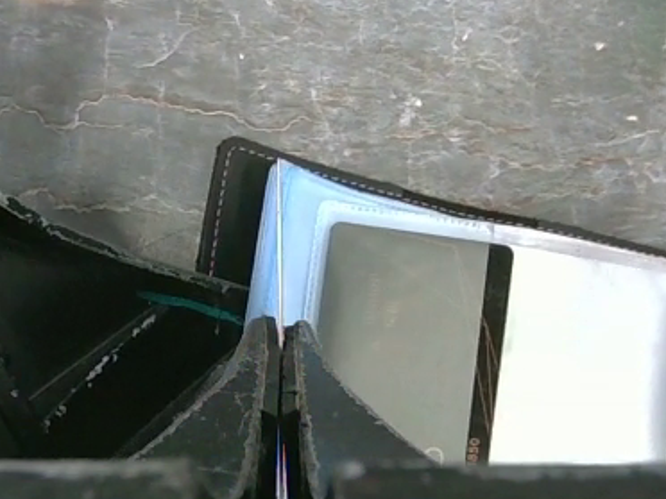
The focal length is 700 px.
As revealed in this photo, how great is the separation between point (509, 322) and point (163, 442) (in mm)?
148

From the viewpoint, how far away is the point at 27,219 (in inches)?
5.30

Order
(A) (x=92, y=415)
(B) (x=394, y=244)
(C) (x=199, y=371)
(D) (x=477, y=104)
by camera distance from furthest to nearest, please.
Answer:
1. (D) (x=477, y=104)
2. (B) (x=394, y=244)
3. (C) (x=199, y=371)
4. (A) (x=92, y=415)

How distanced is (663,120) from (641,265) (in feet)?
0.166

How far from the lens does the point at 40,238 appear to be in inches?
5.49

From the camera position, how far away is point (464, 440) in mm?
210

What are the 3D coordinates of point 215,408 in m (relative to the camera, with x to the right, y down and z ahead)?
(-0.016, 0.022, 0.097)

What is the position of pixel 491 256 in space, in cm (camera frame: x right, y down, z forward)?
(4.7, 0.2, 21.3)

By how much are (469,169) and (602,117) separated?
4.8 cm

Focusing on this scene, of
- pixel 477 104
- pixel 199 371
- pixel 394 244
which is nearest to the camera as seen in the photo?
pixel 199 371

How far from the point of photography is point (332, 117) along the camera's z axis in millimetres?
224

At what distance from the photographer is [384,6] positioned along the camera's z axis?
23.0 centimetres

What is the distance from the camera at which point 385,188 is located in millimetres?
221

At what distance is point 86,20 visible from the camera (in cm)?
21.9

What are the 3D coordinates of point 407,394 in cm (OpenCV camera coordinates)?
(2.2, 4.3, 20.9)

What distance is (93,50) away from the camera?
0.218 meters

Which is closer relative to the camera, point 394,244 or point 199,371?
point 199,371

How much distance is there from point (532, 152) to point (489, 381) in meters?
0.075

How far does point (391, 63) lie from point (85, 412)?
14.5 cm

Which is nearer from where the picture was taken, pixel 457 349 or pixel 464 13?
pixel 457 349

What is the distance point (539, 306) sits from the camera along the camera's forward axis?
0.215 metres

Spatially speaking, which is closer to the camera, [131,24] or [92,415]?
[92,415]

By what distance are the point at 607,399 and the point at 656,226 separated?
0.192ft
